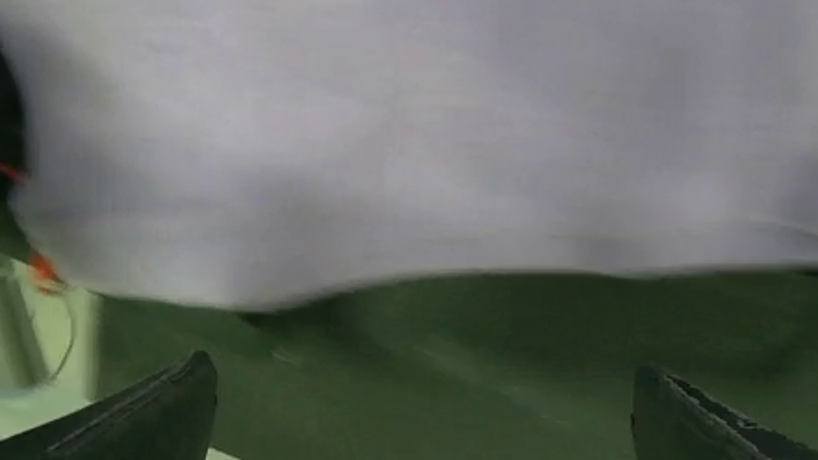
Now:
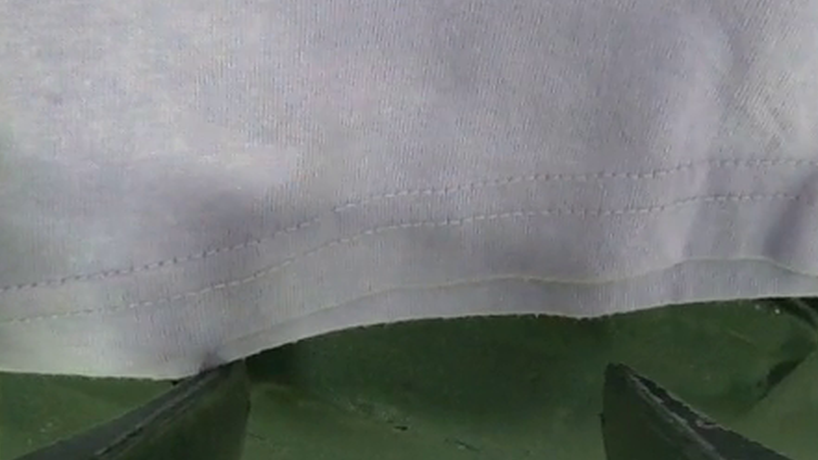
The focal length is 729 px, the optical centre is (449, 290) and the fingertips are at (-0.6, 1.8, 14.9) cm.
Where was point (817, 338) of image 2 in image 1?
out of view
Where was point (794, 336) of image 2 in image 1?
out of view
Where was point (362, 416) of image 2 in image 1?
[408, 359]
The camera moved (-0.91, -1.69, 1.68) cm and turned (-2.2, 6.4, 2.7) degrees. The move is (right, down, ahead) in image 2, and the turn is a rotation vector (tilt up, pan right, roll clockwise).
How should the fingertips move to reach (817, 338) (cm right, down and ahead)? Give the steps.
In image 1: out of view, so can't triangulate
Depth: about 15.1 cm
Right of the camera = (x - centre x) * depth / focal length = (817 - 449) * 15.1 / 729 = 7.6 cm
Down from the camera = (y - centre y) * depth / focal length = (338 - 290) * 15.1 / 729 = 1.0 cm
From the fingertips = (right, down, depth) - fingertips = (7.6, 1.0, 15.1) - (-0.6, 1.8, 14.9) = (8.2, -0.8, 0.2) cm
Would closing now pinch that exact spot? no
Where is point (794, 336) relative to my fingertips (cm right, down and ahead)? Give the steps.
In image 1: out of view, so can't triangulate
Depth: about 15.1 cm
Right of the camera = (x - centre x) * depth / focal length = (794 - 449) * 15.1 / 729 = 7.1 cm
Down from the camera = (y - centre y) * depth / focal length = (336 - 290) * 15.1 / 729 = 1.0 cm
From the fingertips = (right, down, depth) - fingertips = (7.1, 1.0, 15.1) - (-0.6, 1.8, 14.9) = (7.7, -0.8, 0.2) cm
Would closing now pinch that exact spot? no
